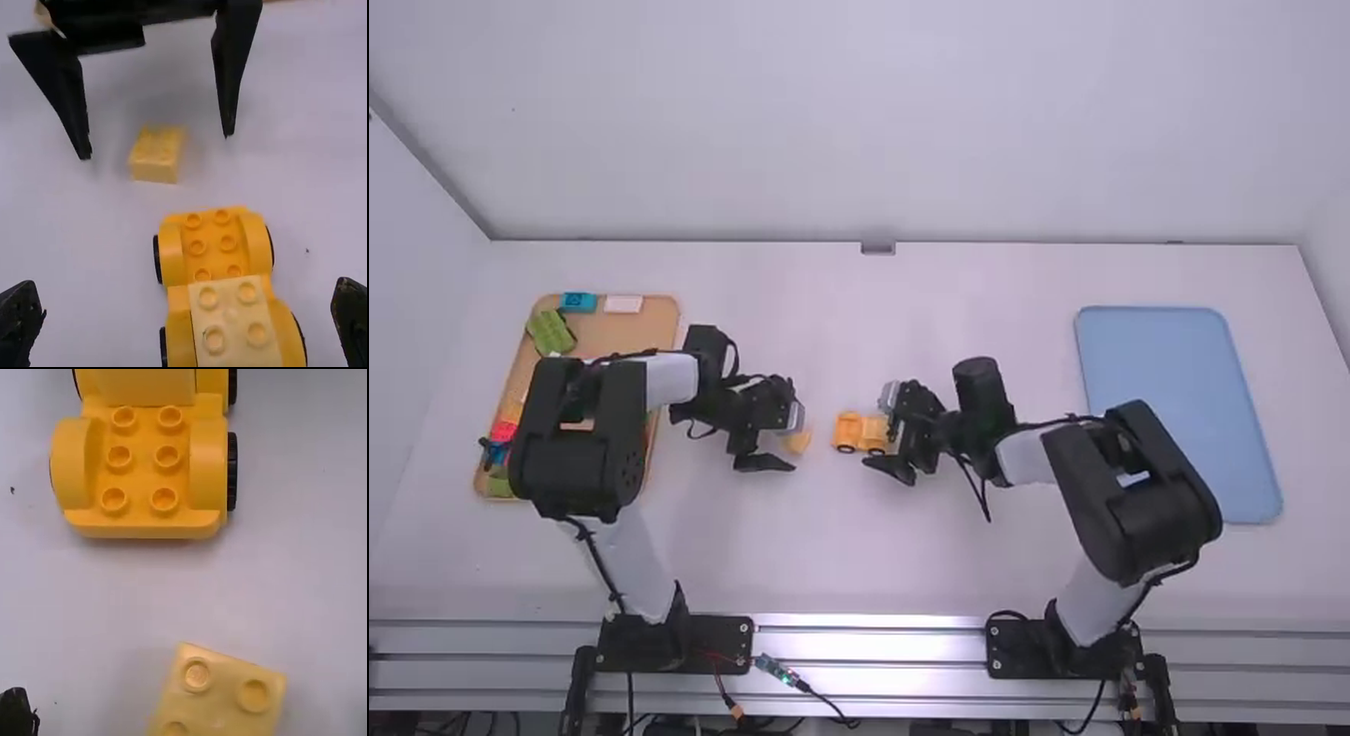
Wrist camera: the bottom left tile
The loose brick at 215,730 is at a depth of 0.10 m.
